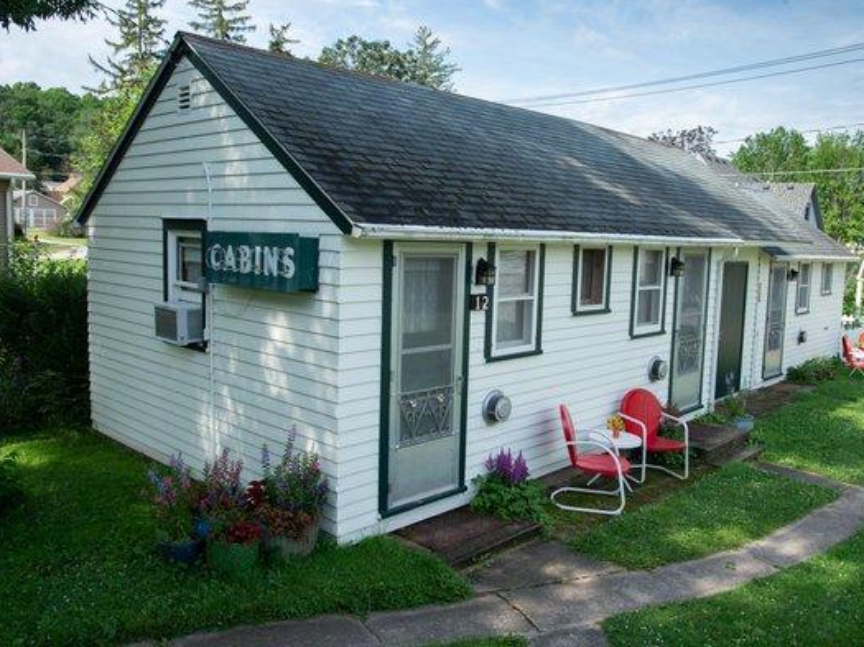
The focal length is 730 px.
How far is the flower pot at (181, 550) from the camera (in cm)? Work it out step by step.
Edges: (161, 553), (202, 550)
Actual size: about 32.0 cm
Size in pixels = sqrt((202 - 161)^2 + (553 - 550)^2) = 41 px
Distance from the camera = focal length * actual size / size in pixels = 730 * 32.0 / 41 = 569.8 cm
